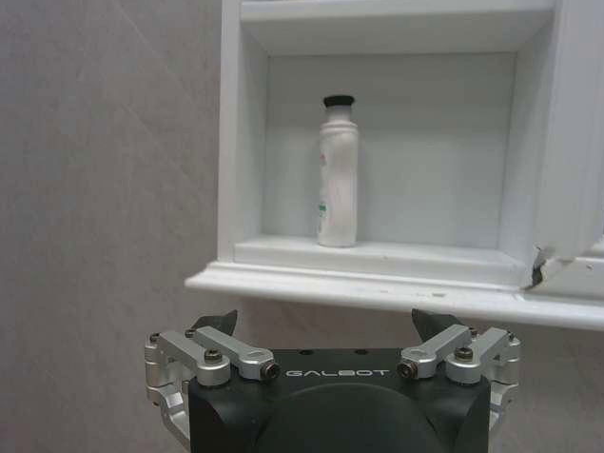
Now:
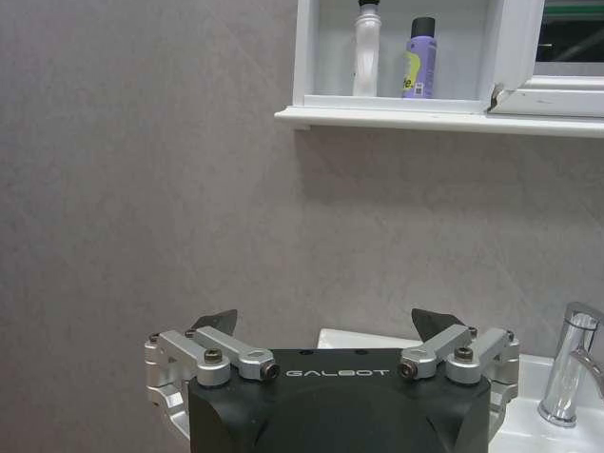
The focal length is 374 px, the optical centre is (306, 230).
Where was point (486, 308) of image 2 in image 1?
out of view
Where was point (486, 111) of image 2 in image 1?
[524, 289]
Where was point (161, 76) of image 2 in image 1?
[60, 185]
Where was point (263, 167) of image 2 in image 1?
[197, 312]
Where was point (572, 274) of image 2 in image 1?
out of view
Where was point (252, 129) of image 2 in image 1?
[181, 261]
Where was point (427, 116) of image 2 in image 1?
[426, 294]
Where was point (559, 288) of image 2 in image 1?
out of view
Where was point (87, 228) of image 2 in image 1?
out of view
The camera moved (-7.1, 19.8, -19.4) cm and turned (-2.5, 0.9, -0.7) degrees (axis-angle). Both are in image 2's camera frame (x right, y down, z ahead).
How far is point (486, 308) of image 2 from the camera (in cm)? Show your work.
Same point in image 1: out of view, so can't triangulate
Depth by eye ≈ 64.4 cm
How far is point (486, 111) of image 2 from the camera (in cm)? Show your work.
Same point in image 1: (524, 289)
Lens distortion: small
Corrected for the turn = (524, 289) rotated by (2.5, -0.9, 0.7) degrees = (514, 275)
Disparity in y = 275 - 111 = 164 px
Pixels from centre = 275 - 230 = 45 px
Depth = (focal length * move down - pixels from centre * move ahead) / disparity = (374 * 19.8 - 45 * (-19.4)) / 164 = (7405.2 - (-873)) / 164 = 8278.2 / 164 = 50.5 cm
